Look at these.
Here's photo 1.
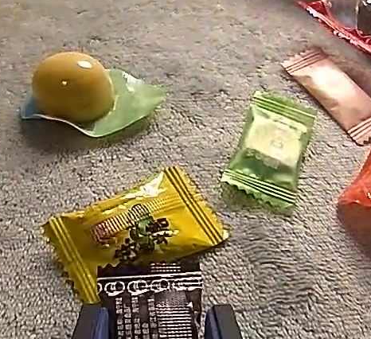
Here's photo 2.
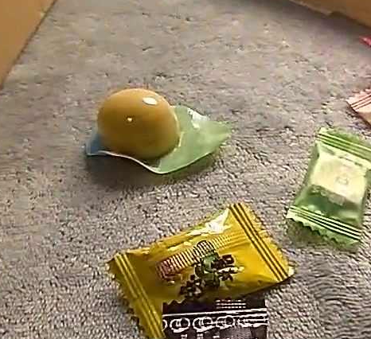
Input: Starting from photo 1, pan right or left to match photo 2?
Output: Left.
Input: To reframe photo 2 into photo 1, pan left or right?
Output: Right.
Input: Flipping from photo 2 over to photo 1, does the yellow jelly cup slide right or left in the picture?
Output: Left.
